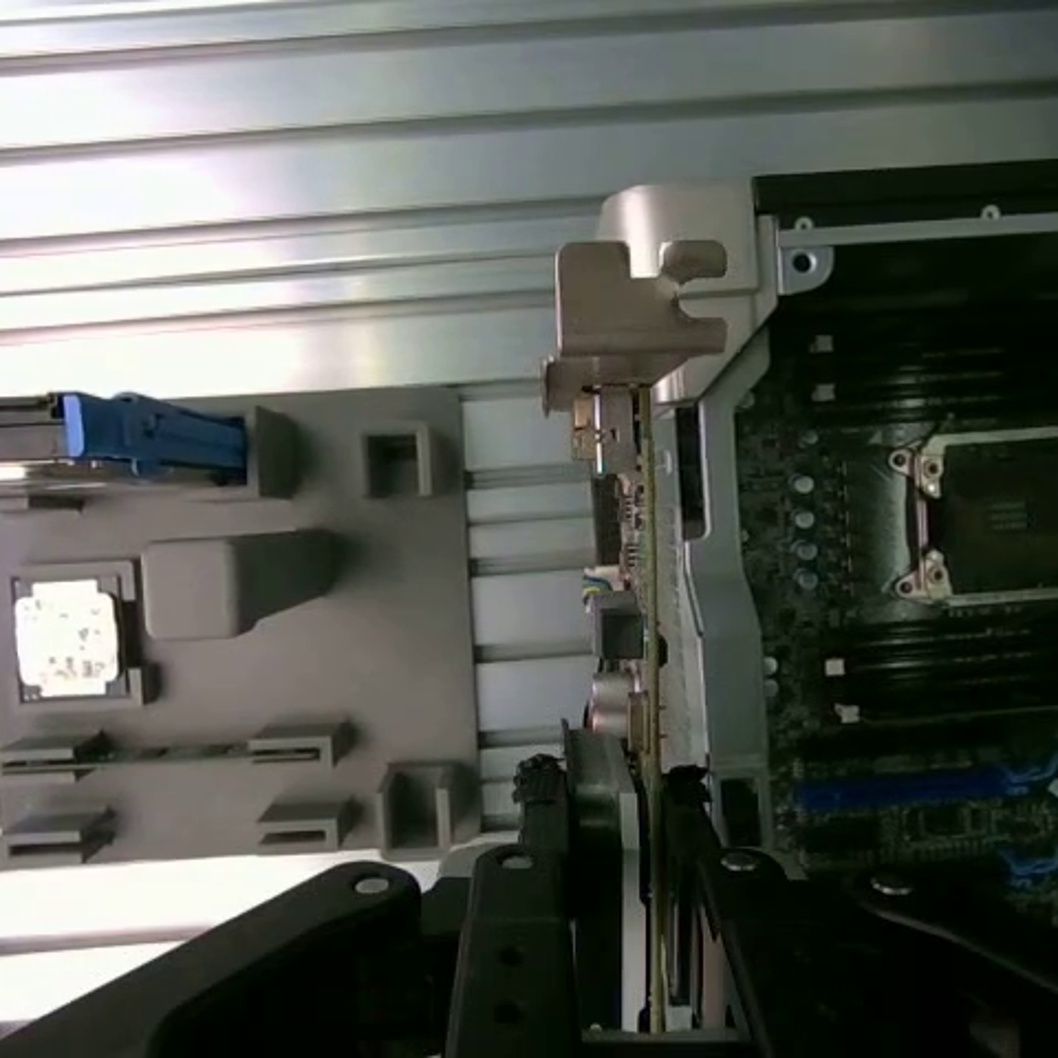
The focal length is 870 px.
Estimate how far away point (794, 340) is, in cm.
37.0
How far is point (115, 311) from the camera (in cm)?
39.1
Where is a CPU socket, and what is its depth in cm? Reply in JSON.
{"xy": [1001, 519], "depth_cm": 37.8}
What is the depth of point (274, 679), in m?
0.392
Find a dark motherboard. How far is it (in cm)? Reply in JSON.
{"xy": [1017, 706], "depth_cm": 38.1}
